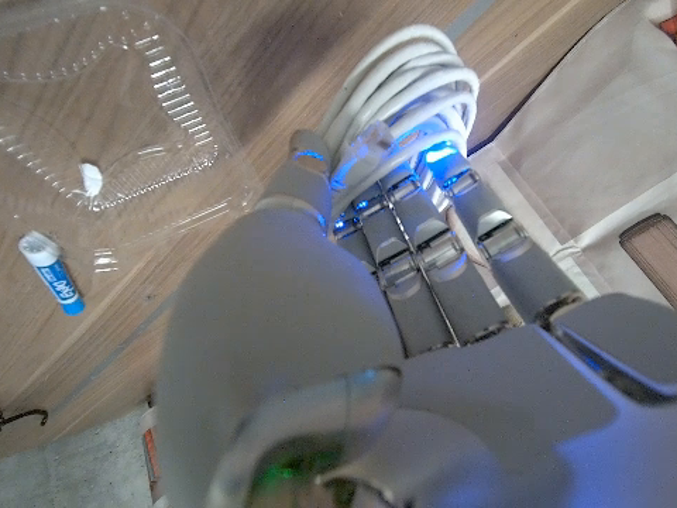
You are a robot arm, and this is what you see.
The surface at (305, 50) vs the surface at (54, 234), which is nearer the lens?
The surface at (305, 50).
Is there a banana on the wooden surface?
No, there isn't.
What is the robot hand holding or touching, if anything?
It is holding a coiled white cable.
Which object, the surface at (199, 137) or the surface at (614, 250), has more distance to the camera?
The surface at (614, 250).
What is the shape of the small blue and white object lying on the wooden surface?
A cylinder
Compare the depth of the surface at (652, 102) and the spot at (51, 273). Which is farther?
The surface at (652, 102).
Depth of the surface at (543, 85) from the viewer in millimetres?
408 mm.
